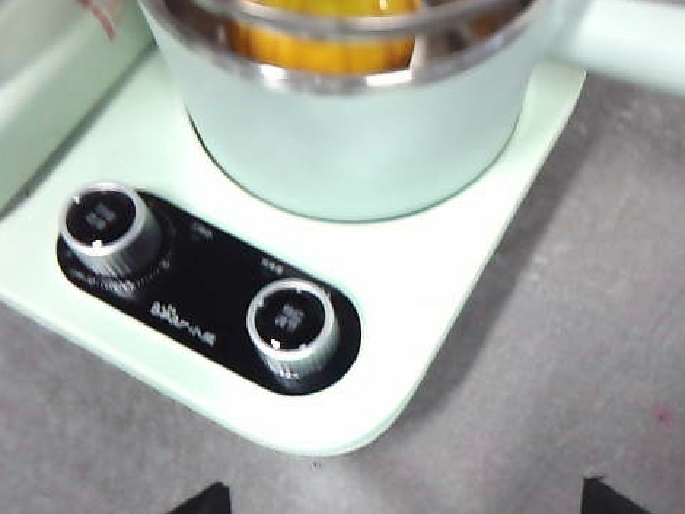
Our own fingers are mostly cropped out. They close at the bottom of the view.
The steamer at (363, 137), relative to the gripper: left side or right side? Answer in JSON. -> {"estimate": "left"}
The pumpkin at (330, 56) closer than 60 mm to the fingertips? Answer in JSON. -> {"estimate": false}
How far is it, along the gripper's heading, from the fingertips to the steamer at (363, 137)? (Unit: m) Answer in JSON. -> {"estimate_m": 0.133}
